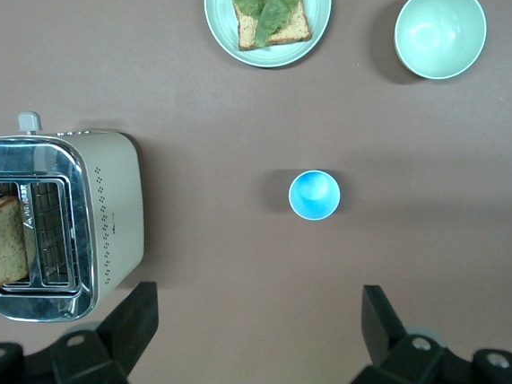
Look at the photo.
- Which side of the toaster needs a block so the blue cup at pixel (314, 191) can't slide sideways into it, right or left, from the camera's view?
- Right.
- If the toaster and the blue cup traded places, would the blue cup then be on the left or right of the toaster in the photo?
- Left.
